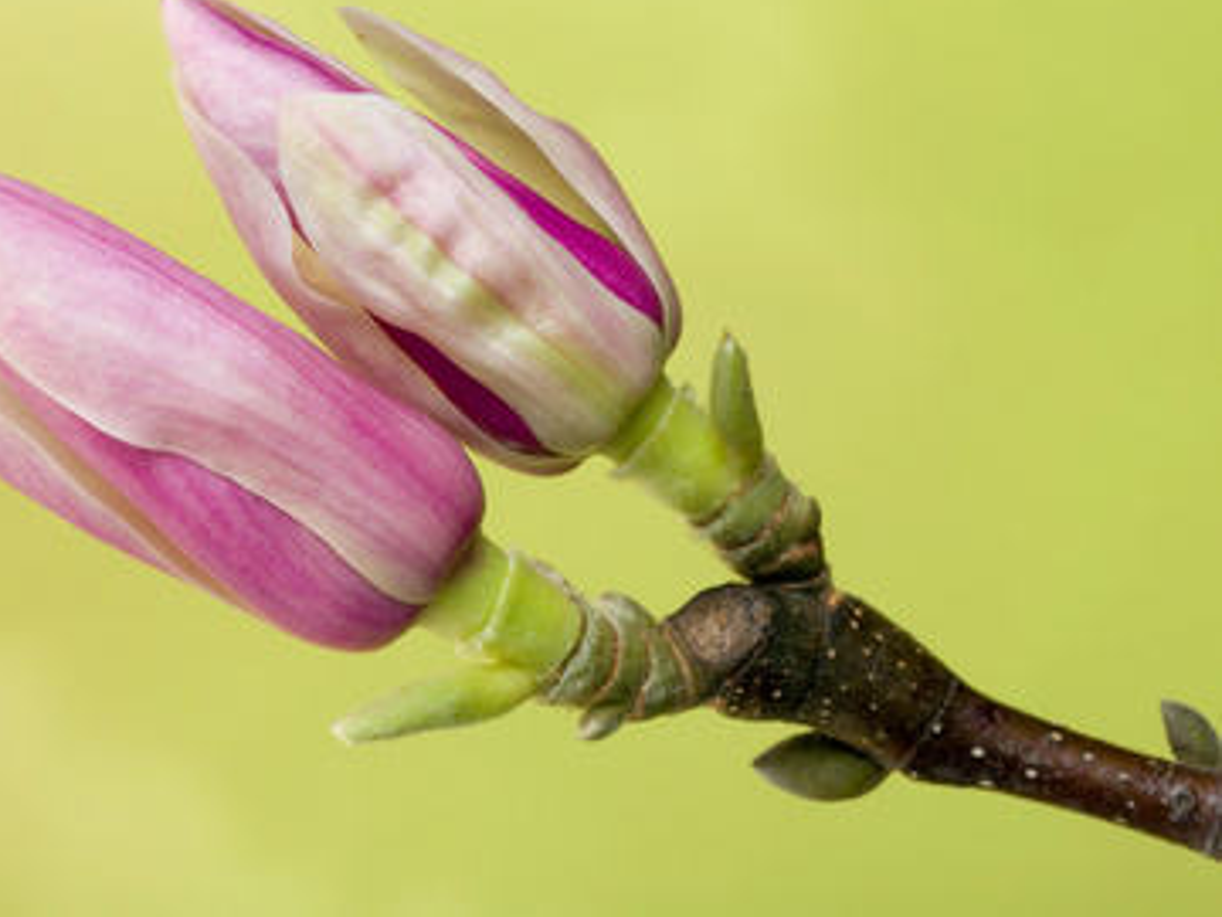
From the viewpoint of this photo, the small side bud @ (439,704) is 23.3 cm away.
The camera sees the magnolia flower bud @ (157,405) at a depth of 22.1 cm.
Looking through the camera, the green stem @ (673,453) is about 24.5 cm away.
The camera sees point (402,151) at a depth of 22.7 cm.
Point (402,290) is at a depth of 22.9 cm.
